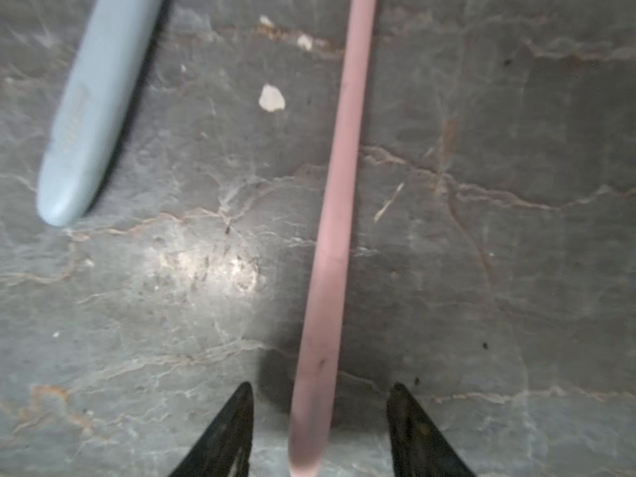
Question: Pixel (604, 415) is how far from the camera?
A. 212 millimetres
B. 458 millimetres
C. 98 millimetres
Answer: C.

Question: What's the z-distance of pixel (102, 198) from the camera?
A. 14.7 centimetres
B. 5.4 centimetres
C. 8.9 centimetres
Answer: C.

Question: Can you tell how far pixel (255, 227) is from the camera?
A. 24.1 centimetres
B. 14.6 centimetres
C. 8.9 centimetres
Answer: C.

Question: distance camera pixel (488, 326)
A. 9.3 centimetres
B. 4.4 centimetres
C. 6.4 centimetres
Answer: A.

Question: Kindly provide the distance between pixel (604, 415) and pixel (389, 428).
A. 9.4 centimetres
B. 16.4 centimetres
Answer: A.

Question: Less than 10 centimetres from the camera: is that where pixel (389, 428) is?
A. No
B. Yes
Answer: B.

